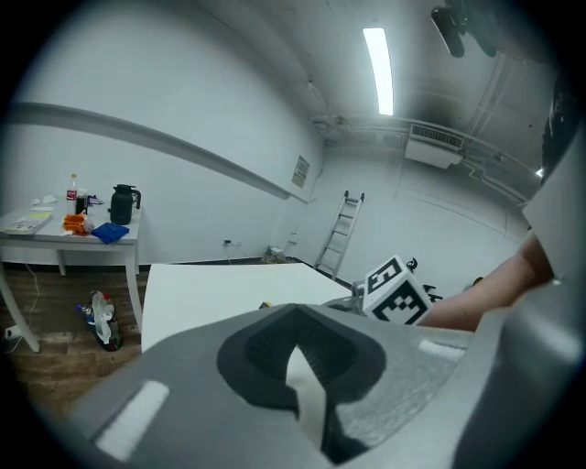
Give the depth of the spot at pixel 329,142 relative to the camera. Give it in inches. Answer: The camera is 109.2 inches from the spot at pixel 329,142.
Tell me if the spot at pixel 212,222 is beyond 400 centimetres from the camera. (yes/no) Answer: No.
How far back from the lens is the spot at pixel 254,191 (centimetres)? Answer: About 198.9 centimetres from the camera.
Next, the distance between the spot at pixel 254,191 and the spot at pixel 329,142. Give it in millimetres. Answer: My estimate is 2188 millimetres.
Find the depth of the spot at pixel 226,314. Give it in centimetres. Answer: 32.5 centimetres from the camera.
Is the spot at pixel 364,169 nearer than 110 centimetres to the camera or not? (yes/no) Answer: No.
